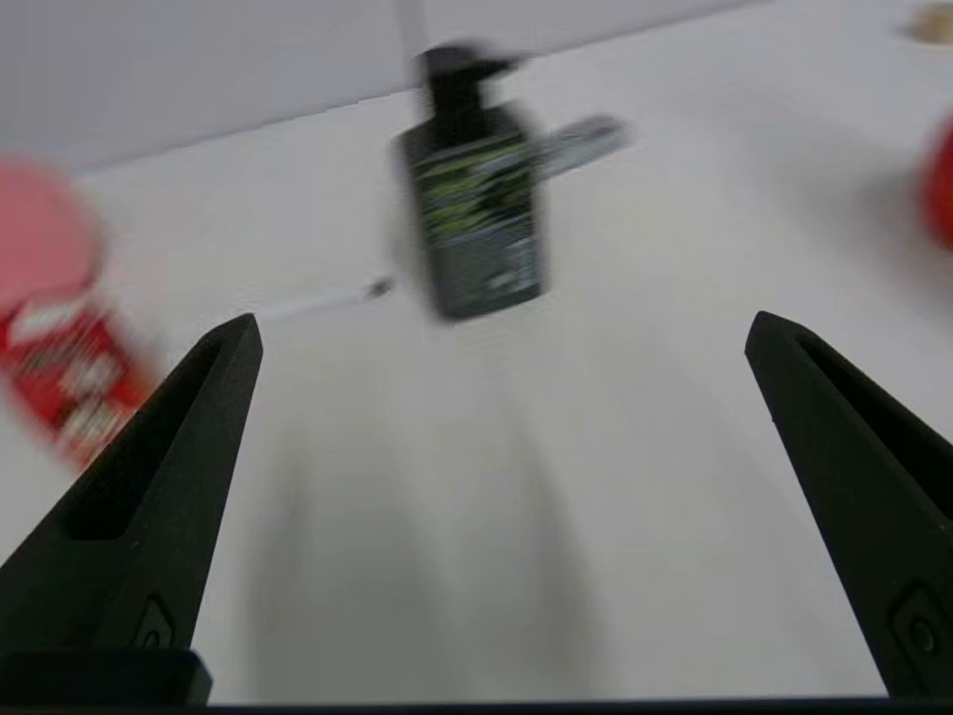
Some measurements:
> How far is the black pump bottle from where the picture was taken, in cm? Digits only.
29
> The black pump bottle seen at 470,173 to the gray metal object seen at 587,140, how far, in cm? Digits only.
19
